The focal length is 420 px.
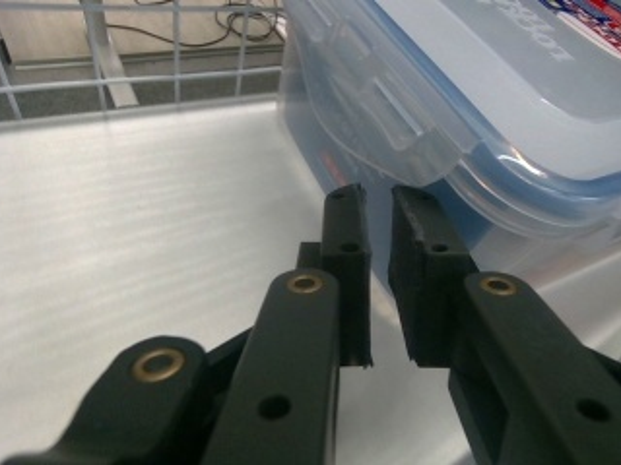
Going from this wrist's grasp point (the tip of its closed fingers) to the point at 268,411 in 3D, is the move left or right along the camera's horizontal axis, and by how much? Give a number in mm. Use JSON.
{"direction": "left", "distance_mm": 25}

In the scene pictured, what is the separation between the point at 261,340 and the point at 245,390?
0.035ft

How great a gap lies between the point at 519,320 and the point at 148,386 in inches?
2.19

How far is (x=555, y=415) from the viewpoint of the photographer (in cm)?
4.6

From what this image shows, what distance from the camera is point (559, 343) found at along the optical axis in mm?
59

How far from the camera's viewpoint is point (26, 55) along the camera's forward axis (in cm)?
138.3

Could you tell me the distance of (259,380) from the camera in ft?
0.180

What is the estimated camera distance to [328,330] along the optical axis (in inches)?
2.55

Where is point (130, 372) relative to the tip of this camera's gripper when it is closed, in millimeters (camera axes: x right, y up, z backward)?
(-44, -17, 51)

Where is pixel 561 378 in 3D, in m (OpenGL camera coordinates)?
(0.033, -0.019, -0.052)

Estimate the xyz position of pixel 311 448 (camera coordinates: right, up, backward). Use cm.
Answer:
(0.0, -2.4, -4.6)

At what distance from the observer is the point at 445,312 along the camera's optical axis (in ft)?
0.284

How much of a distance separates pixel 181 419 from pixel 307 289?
0.103ft

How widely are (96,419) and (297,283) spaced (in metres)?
0.039

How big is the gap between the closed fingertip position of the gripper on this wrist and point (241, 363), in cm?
6.1

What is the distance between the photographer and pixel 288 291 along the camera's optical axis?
0.251 feet

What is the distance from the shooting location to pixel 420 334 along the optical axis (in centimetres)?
8.9

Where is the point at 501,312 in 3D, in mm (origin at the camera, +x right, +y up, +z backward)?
(32, -13, -68)

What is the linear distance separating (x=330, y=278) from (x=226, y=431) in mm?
37

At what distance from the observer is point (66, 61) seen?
4.617 feet
